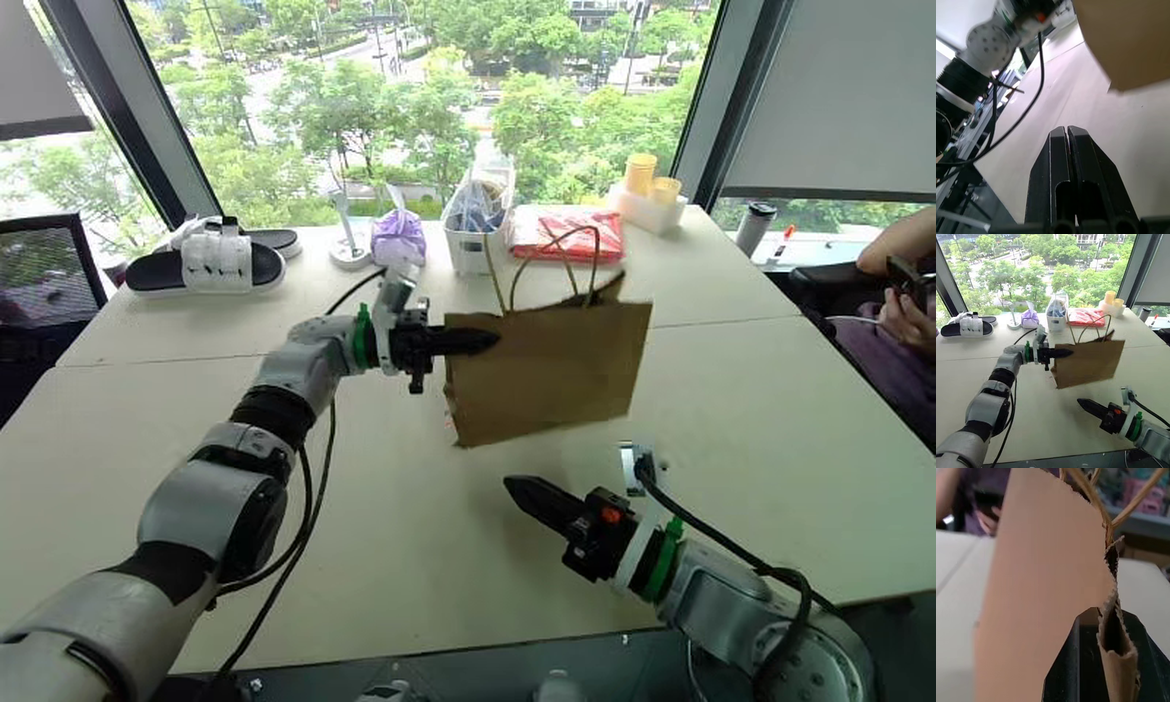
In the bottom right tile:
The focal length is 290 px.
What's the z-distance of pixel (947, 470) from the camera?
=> Approx. 93.8 cm
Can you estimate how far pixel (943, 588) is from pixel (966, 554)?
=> Approx. 14.0 cm
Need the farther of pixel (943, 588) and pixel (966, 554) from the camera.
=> Pixel (966, 554)
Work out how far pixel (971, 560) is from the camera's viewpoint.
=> Approx. 52.4 cm
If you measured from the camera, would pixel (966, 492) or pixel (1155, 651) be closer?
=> Pixel (1155, 651)
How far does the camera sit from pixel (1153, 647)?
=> Approx. 7.2 cm
